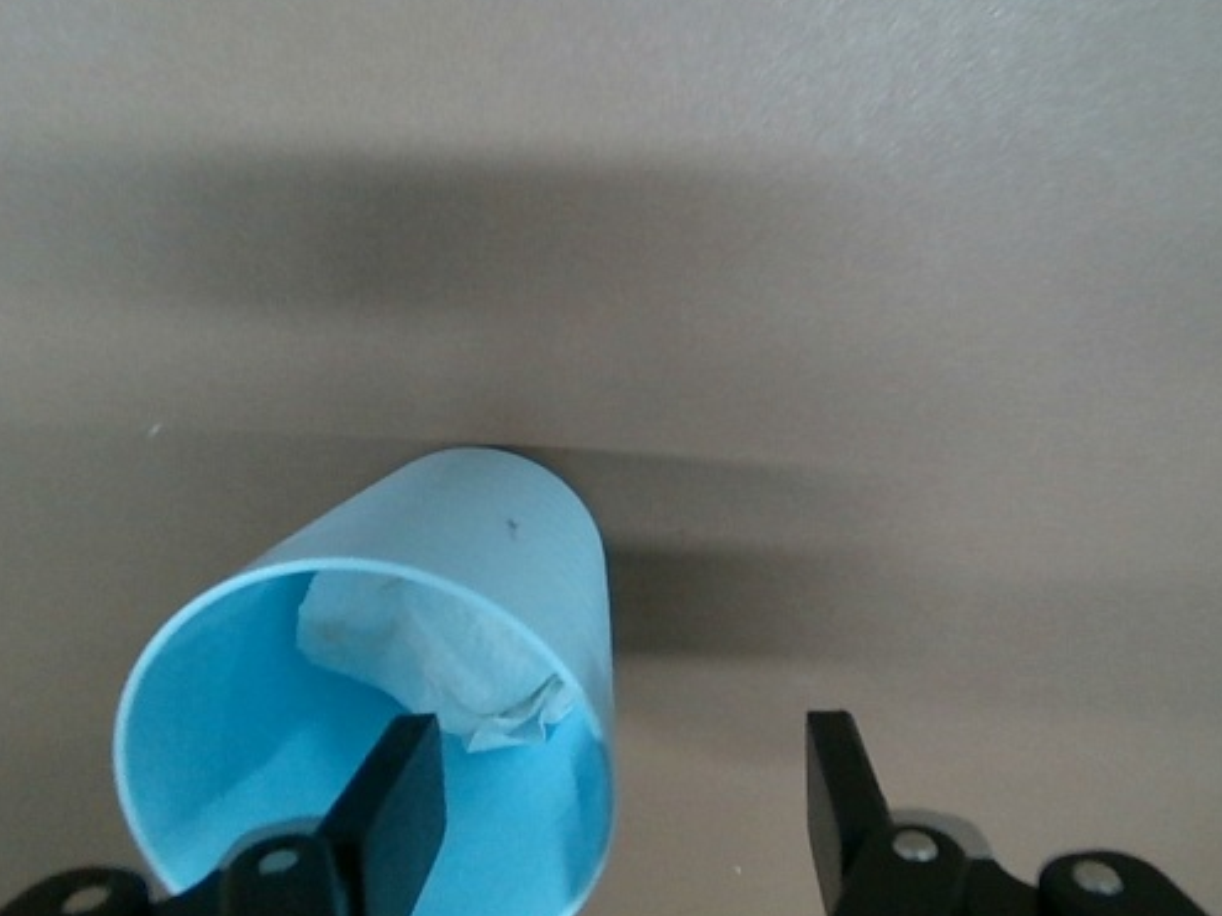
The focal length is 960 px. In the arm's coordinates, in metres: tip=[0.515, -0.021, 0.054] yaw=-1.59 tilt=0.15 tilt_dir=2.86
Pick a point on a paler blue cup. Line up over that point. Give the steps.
Paler blue cup: pixel (240, 736)
Going straight down, the gripper lands at: (624, 749)
Error right in the picture: about -0.071 m
Error up in the picture: about -0.003 m
Picture right, in the arm's axes = (cos(yaw), sin(yaw)) = (cos(-1.59), sin(-1.59)) = (-0.019, -1.000)
Picture up, in the arm's axes = (-sin(yaw), cos(yaw)) = (1.000, -0.019)
Move = error right * picture right + error up * picture up = -0.071 * (-0.019, -1.000) + (-0.003) * (1.000, -0.019) = (-0.002, 0.071) m
Target = tip + move = (0.515, -0.021) + (-0.002, 0.071) = (0.513, 0.050) m
Distance to move = sqrt((-0.002)^2 + 0.071^2) = 0.071 m
Lined up before the move (within 0.02 m)? 0.071 >= 0.02, so no
